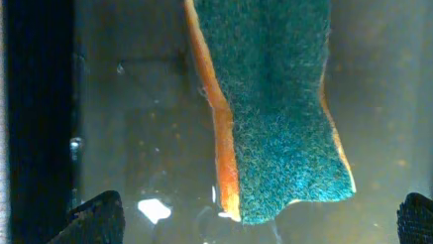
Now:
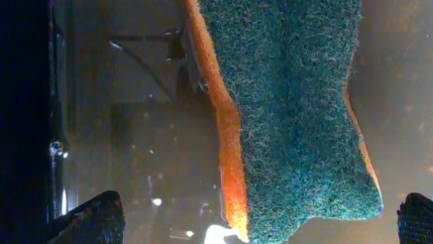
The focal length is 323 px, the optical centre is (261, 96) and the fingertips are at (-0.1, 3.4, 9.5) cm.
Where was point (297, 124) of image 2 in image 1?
[280, 119]
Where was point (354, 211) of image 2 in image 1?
[329, 193]
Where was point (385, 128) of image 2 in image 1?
[360, 126]
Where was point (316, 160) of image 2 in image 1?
[296, 149]
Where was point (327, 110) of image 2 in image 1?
[304, 107]
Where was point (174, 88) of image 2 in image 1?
[177, 95]
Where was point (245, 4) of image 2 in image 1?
[235, 21]
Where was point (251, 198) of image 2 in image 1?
[241, 181]
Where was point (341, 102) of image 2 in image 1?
[315, 100]
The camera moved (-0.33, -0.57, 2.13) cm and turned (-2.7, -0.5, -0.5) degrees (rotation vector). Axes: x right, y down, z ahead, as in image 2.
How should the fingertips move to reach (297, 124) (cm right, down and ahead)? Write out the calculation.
Match in image 1: (280, 119)
Lens distortion: small
With the camera's turn undone = (280, 119) rotated by (2.7, 0.5, 0.5) degrees = (283, 104)
Parallax in y = 104 - 124 = -20 px
Pixels from centre = 104 - 96 = 8 px
Depth = (focal length * move down - pixels from centre * move ahead) / parallax = (323 * (-0.57) - 8 * 2.13) / (-20) = (-184.11 - 17.04) / (-20) = -201.15 / (-20) = 10.1 cm
Right of the camera = (x - centre x) * depth / focal length = (297 - 261) * 10.1 / 323 = 1.1 cm
Down from the camera = (y - centre y) * depth / focal length = (124 - 96) * 10.1 / 323 = 0.9 cm
From the fingertips = (right, down, depth) - fingertips = (1.1, 0.9, 10.1) - (-0.1, 3.4, 9.5) = (1.2, -2.5, 0.6) cm
Between the fingers? no
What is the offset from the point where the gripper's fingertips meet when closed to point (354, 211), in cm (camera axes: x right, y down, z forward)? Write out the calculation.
Match in image 1: (329, 193)
Lens distortion: small
With the camera's turn undone = (329, 193) rotated by (2.7, 0.5, 0.5) degrees = (330, 177)
Parallax in y = 177 - 211 = -34 px
Pixels from centre = 177 - 96 = 81 px
Depth = (focal length * move down - pixels from centre * move ahead) / parallax = (323 * (-0.57) - 81 * 2.13) / (-34) = (-184.11 - 172.53) / (-34) = -356.64 / (-34) = 10.5 cm
Right of the camera = (x - centre x) * depth / focal length = (354 - 261) * 10.5 / 323 = 3.0 cm
Down from the camera = (y - centre y) * depth / focal length = (211 - 96) * 10.5 / 323 = 3.7 cm
From the fingertips = (right, down, depth) - fingertips = (3.0, 3.7, 10.5) - (-0.1, 3.4, 9.5) = (3.1, 0.3, 1.0) cm
Between the fingers? maybe
